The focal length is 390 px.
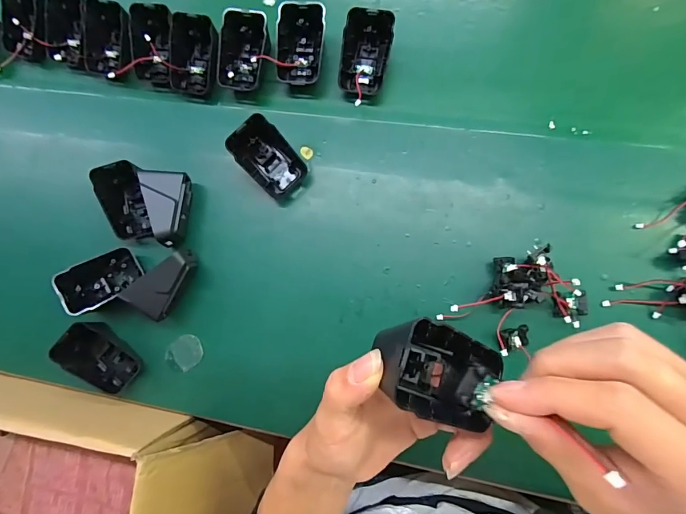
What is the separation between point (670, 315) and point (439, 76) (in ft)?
0.945

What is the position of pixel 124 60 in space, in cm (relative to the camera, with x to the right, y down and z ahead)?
(-21.9, -19.8, 39.0)

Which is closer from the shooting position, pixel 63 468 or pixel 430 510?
pixel 430 510

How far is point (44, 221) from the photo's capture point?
0.729 m

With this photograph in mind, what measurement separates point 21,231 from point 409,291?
2.429 feet

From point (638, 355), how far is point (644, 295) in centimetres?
21.8

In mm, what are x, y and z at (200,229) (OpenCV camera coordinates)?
(-137, -26, 374)

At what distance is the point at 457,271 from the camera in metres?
0.348

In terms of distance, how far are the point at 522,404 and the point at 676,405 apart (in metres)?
0.052

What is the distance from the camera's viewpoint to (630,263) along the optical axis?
1.102 ft

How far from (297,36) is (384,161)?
14.7 centimetres

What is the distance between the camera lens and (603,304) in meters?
0.330

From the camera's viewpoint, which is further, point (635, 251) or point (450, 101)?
point (450, 101)

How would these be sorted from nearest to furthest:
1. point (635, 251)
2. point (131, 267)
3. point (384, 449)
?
point (384, 449)
point (635, 251)
point (131, 267)

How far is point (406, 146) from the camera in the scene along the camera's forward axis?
366mm

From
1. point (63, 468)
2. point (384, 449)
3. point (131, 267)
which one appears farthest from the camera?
point (63, 468)

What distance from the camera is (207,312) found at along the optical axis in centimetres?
36.6

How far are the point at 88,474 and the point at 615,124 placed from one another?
62.5 centimetres

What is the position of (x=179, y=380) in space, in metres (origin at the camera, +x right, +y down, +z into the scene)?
(-0.152, 0.115, 0.361)

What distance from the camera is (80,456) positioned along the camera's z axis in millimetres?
415

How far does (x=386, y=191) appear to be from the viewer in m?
0.361

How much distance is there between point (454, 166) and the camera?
1.170 feet

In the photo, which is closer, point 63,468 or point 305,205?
point 305,205
